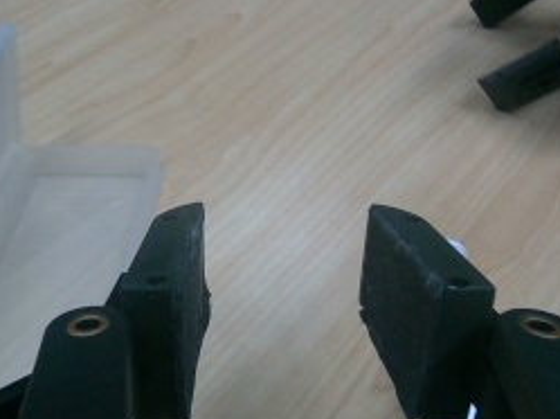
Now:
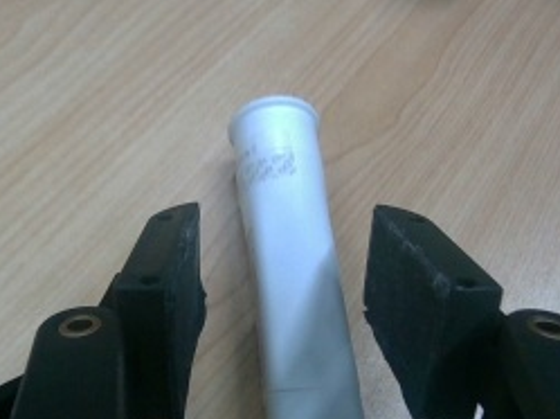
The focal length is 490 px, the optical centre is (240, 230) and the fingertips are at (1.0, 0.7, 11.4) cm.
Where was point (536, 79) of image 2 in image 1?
out of view
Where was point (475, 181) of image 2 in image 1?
out of view
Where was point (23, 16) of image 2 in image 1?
[223, 147]
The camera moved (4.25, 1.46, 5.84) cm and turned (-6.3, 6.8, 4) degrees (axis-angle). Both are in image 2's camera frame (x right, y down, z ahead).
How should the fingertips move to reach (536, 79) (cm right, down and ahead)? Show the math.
Same point in image 1: out of view, so can't triangulate
Depth by eye ~ 17.2 cm
Right of the camera = (x - centre x) * depth / focal length = (536 - 240) * 17.2 / 490 = 10.4 cm
Down from the camera = (y - centre y) * depth / focal length = (79 - 230) * 17.2 / 490 = -5.3 cm
Offset = (right, down, depth) - fingertips = (10.4, -5.3, 17.2) - (1.0, 0.7, 11.4) = (9.4, -6.0, 5.8) cm
Between the fingers? no
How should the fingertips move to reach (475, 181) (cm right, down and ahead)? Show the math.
Same point in image 1: out of view, so can't triangulate
Depth by eye ~ 15.1 cm
Right of the camera = (x - centre x) * depth / focal length = (475 - 240) * 15.1 / 490 = 7.2 cm
Down from the camera = (y - centre y) * depth / focal length = (181 - 230) * 15.1 / 490 = -1.5 cm
Offset = (right, down, depth) - fingertips = (7.2, -1.5, 15.1) - (1.0, 0.7, 11.4) = (6.2, -2.2, 3.7) cm
Between the fingers? no
